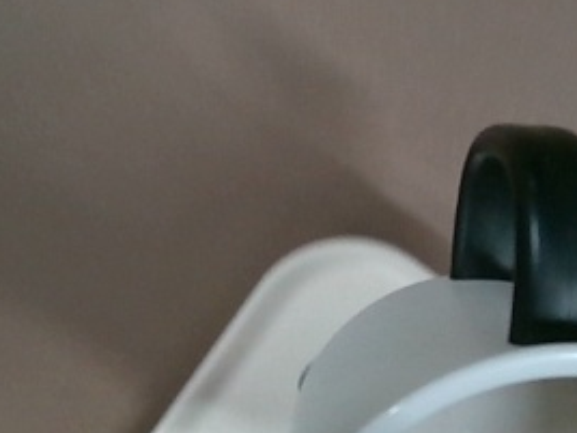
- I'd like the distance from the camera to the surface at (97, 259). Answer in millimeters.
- Depth: 272 millimeters.
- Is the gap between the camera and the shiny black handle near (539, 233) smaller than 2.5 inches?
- No.
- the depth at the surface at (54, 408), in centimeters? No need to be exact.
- 28 centimeters from the camera.
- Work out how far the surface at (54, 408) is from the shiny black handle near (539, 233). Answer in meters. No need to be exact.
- Approximately 0.21 meters.
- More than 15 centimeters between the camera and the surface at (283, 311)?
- Yes.
